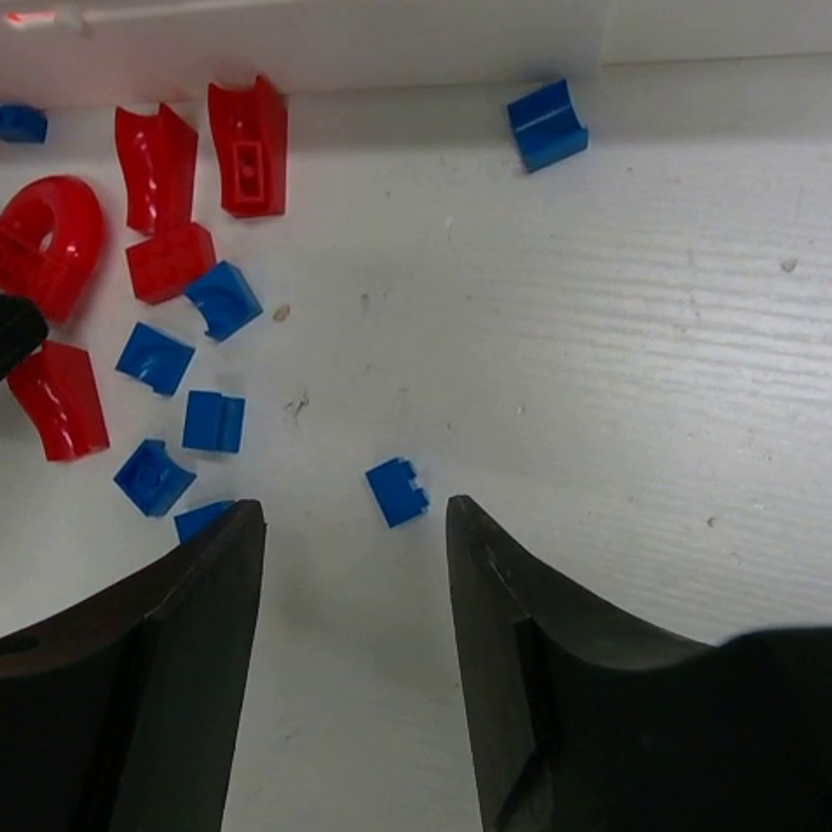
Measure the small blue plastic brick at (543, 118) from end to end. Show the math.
Physical span ~ 1.8 cm
Endpoints: (533, 93), (560, 159)
Apparent span = sqrt((560 - 533)**2 + (159 - 93)**2) = 71 px
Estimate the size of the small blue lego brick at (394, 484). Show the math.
Physical span ~ 1.6 cm
Endpoints: (383, 462), (411, 518)
Apparent span = sqrt((411 - 383)**2 + (518 - 462)**2) = 63 px
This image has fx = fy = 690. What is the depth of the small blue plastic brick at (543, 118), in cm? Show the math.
Depth = focal length * physical span / apparent span = 690 * 1.8 / 71 = 17.5 cm
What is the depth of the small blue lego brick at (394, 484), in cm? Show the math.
Depth = focal length * physical span / apparent span = 690 * 1.6 / 63 = 17.5 cm
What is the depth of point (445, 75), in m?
0.182
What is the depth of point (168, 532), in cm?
19.9
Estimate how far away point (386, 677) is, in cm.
18.0
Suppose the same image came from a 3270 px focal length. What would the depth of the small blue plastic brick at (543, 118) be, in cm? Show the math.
Depth = focal length * physical span / apparent span = 3270 * 1.8 / 71 = 82.9 cm
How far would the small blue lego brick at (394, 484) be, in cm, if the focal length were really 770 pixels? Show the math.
Depth = focal length * physical span / apparent span = 770 * 1.6 / 63 = 19.6 cm
